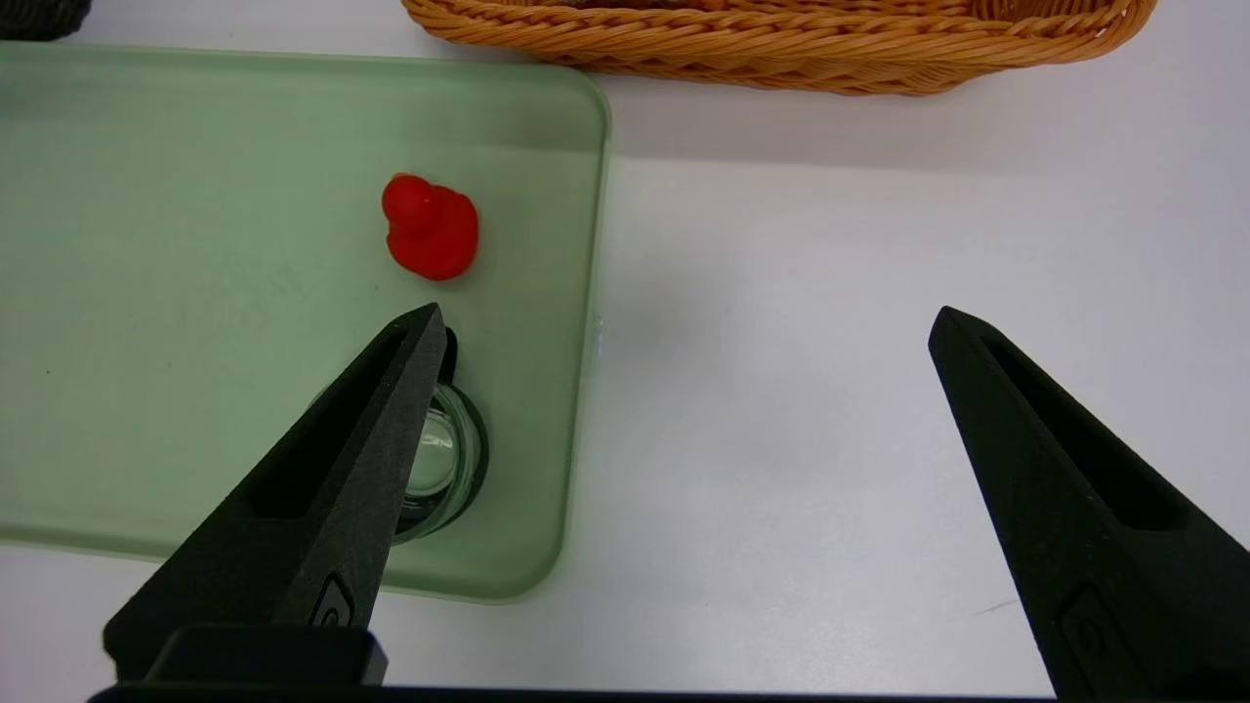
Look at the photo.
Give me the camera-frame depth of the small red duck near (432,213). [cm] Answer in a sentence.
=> Relative to the camera, the small red duck near (432,213) sits at a depth of 29.6 centimetres.
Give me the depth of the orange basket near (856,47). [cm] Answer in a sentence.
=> Relative to the camera, the orange basket near (856,47) sits at a depth of 24.1 centimetres.
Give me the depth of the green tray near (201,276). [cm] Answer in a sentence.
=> Relative to the camera, the green tray near (201,276) sits at a depth of 33.7 centimetres.
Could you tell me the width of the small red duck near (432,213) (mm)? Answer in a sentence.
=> The estimated width of the small red duck near (432,213) is 45 millimetres.
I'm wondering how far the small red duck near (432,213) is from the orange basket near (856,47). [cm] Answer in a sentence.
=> The direct distance between the orange basket near (856,47) and the small red duck near (432,213) works out to 19.4 centimetres.
